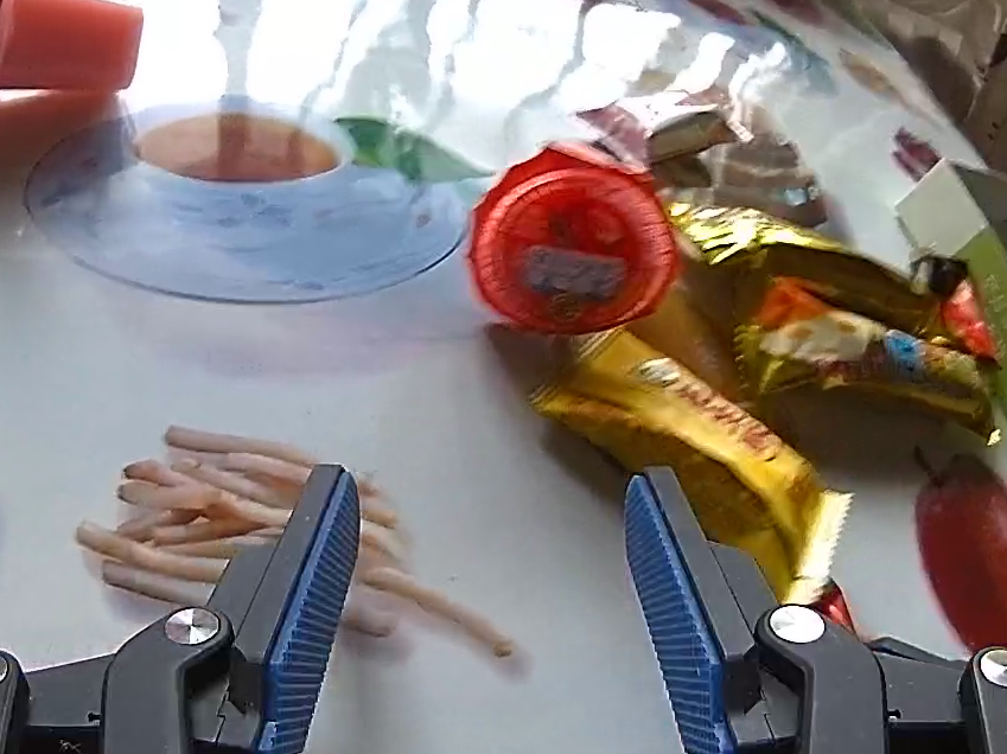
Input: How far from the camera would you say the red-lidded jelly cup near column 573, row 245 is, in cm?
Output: The depth is 16.1cm.
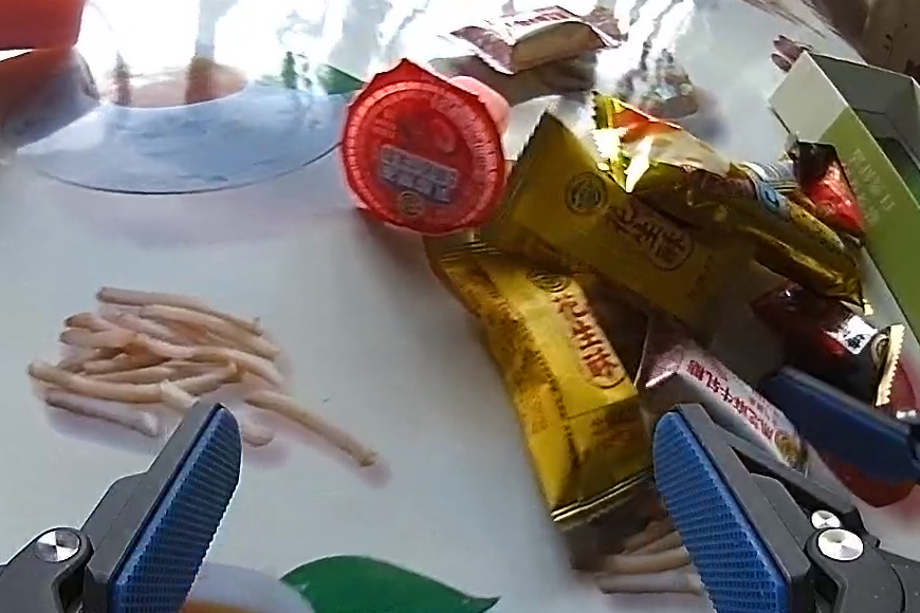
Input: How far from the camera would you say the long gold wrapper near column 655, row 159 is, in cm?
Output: The depth is 17.1cm.
